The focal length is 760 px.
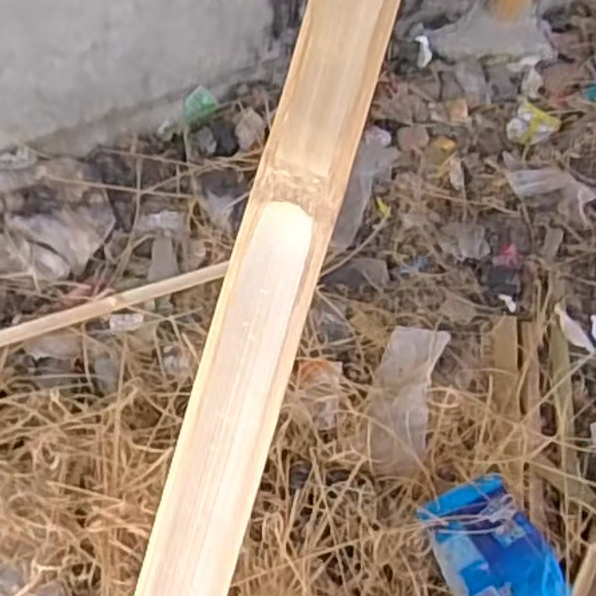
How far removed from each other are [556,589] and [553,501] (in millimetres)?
158

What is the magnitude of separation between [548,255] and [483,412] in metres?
0.406

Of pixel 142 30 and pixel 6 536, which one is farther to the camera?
pixel 142 30

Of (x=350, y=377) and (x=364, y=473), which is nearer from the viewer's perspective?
(x=364, y=473)

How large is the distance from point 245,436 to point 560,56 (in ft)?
5.482

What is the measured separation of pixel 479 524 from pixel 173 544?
70.0 cm

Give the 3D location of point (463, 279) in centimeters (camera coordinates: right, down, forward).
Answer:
(27.7, -2.5, 127.4)

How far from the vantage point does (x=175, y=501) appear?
27.6 centimetres

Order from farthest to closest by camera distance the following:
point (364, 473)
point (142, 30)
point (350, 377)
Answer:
point (142, 30) > point (350, 377) > point (364, 473)

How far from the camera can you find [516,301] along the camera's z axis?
1.240 m

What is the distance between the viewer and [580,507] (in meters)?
0.971

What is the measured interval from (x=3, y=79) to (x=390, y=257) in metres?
0.647

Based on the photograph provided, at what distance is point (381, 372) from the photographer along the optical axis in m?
1.108

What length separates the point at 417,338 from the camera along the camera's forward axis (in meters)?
1.116

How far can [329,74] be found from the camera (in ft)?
0.977

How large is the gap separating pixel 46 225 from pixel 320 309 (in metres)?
0.430

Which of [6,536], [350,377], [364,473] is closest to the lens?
[6,536]

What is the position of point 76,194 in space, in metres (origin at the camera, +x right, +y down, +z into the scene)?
(-0.347, -0.155, 1.258)

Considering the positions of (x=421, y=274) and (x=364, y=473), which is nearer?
(x=364, y=473)

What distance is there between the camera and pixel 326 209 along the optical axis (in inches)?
11.30

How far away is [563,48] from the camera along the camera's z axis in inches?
68.74

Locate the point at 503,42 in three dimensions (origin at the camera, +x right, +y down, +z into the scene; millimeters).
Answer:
(445, -538, 1708)

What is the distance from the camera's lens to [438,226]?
53.94 inches
